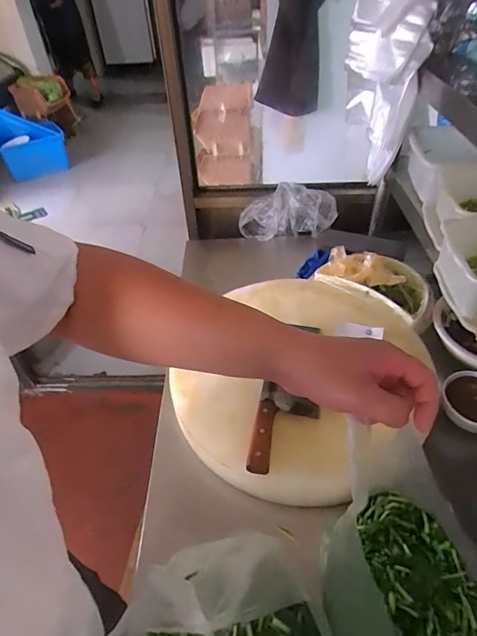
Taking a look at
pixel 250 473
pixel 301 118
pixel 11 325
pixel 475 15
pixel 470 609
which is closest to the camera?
pixel 11 325

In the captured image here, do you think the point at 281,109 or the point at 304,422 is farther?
the point at 281,109

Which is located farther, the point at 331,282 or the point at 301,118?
the point at 301,118

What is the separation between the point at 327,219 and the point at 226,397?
25.68 inches

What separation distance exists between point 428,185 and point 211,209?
0.595 m

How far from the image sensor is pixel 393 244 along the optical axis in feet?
3.425

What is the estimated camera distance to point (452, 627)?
0.432m

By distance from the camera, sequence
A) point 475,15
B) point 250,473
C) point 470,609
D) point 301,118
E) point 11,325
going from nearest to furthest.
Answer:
point 11,325 < point 470,609 < point 250,473 < point 475,15 < point 301,118

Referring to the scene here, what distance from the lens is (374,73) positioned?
0.834 m

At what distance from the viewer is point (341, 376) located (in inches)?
13.04

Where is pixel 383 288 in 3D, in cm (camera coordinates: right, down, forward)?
(31.2, -6.3, 87.5)

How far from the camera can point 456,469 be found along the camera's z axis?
0.726 meters

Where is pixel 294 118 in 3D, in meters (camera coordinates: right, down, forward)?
(0.280, -1.002, 2.039)

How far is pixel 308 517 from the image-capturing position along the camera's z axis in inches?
24.63

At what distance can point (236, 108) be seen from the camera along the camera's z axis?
2319 millimetres

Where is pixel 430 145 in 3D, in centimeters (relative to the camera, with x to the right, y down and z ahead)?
(43.5, -39.0, 91.7)

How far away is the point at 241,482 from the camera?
24.63 inches

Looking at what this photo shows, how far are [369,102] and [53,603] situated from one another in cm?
104.8

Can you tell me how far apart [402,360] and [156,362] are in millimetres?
237

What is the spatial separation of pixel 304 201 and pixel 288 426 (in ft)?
2.143

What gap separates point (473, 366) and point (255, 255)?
0.669 meters

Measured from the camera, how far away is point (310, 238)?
115.4cm

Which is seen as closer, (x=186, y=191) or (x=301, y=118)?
(x=186, y=191)
